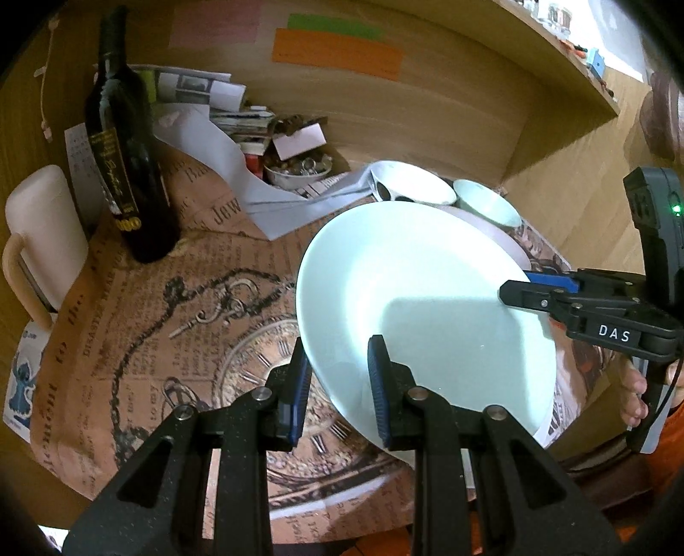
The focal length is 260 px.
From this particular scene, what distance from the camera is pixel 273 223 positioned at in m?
0.313

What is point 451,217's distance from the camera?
0.197 m

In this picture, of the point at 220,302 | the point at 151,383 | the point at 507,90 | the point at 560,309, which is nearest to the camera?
the point at 560,309

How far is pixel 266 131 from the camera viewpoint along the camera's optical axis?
0.959ft

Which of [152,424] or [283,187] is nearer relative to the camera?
[152,424]

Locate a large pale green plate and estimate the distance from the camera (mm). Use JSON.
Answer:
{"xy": [427, 308], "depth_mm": 156}

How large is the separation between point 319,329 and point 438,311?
0.082m

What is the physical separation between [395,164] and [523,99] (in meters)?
0.348

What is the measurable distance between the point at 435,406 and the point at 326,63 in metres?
0.446

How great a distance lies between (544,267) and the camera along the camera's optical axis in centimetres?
39.3

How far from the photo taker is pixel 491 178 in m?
0.507

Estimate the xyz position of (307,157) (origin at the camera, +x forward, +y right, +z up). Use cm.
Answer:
(36.0, -5.1, 17.6)

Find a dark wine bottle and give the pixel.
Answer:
(128, 162)

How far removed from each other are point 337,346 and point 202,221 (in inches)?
9.39

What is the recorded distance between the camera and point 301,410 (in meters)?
0.079

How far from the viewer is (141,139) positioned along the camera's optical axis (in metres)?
0.167

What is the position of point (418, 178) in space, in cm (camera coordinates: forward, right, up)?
(43.4, 13.9, 17.4)

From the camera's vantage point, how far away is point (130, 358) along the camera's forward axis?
15.4 centimetres

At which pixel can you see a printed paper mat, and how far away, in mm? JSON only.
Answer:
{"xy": [170, 324], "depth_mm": 190}

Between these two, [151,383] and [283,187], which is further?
[283,187]

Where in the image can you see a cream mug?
(43, 239)
